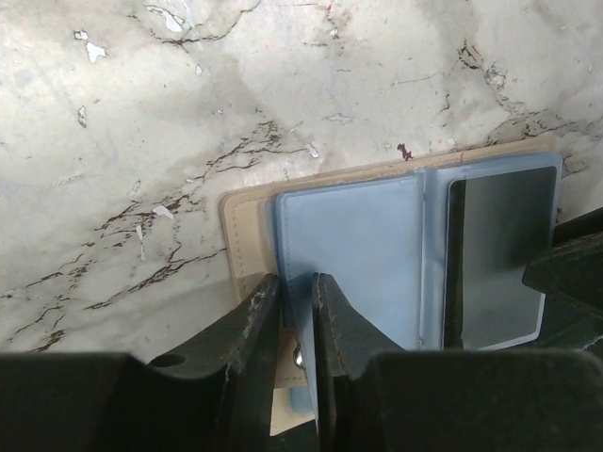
Work out whether the spot at pixel (x=338, y=95) or the spot at pixel (x=278, y=425) is the more distant one.
[a] the spot at pixel (x=278, y=425)
[b] the spot at pixel (x=338, y=95)
a
Depth to the spot at pixel (x=229, y=211), please.
[a] 14.1 cm
[b] 29.2 cm
[c] 60.3 cm
a
how far away is the spot at pixel (x=142, y=221) from the camera in this shot
[a] 13.2 cm
[b] 8.9 cm
[c] 4.0 cm
[d] 6.0 cm
a
Estimate the distance between the camera and the spot at pixel (x=148, y=282).
[a] 5.3 cm
[b] 8.6 cm
[c] 13.8 cm
c
Quick check: how far is the spot at pixel (x=278, y=425) from the spot at pixel (x=148, y=282)?
[a] 8.5 cm
[b] 12.2 cm
a
Tell me if the spot at pixel (x=366, y=54) is beyond 7 cm from the camera.
[a] No
[b] Yes
b
depth from camera for the spot at pixel (x=251, y=183)
[a] 3.1 cm
[b] 14.2 cm
[c] 6.7 cm
b
